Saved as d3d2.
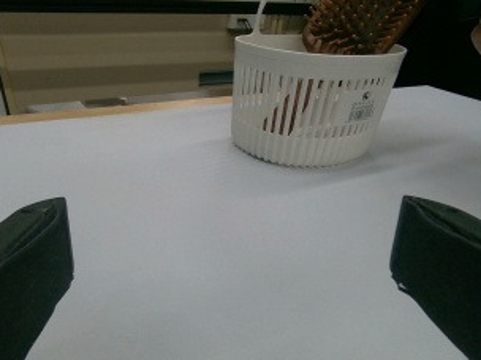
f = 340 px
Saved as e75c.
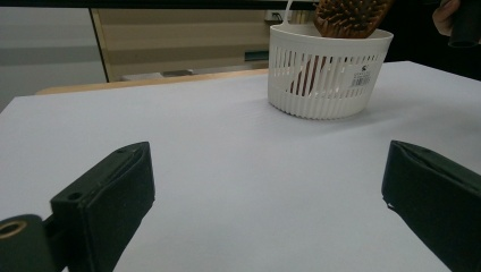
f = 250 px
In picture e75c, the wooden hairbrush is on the right.
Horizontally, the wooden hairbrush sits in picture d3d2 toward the right.
